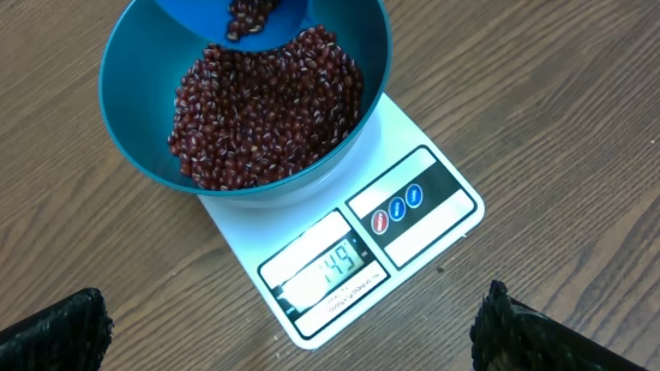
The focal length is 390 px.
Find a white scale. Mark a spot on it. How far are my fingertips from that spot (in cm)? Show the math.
Where the fingertips would meet: pixel (295, 312), depth ≈ 9.5 cm
White scale: pixel (330, 246), depth ≈ 25.5 cm
Forward = object depth − fingertip depth = 25.5 − 9.5 = 16.0 cm
Right of the fingertips ≈ 2.1 cm
Down from the fingertips ≈ 1.4 cm
Straight-line distance = √(forward² + right² + down²) = √(16.0² + 2.1² + 1.4²) = 16.2 cm
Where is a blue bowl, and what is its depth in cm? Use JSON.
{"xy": [155, 47], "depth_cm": 26.0}
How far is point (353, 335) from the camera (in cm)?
25.2
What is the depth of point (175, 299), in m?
0.28
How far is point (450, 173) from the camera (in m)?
0.26
